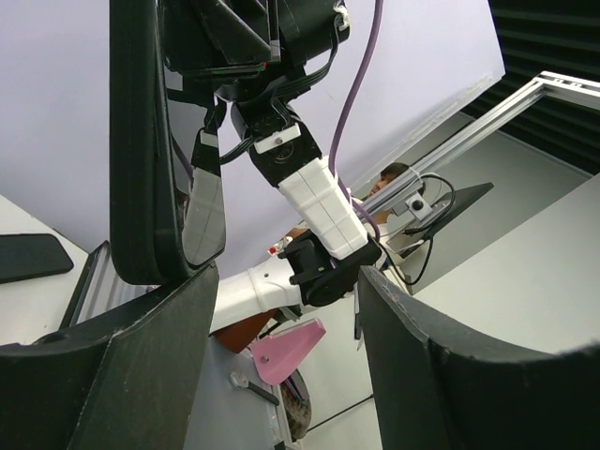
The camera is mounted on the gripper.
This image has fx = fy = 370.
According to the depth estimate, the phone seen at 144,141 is 92 mm from the camera.
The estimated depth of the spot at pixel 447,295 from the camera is 2490 mm.
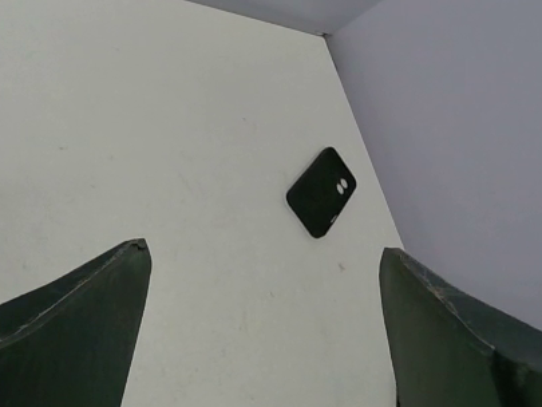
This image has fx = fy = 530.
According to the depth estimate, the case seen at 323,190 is 720 mm from the camera.
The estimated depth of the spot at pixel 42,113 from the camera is 465 mm.
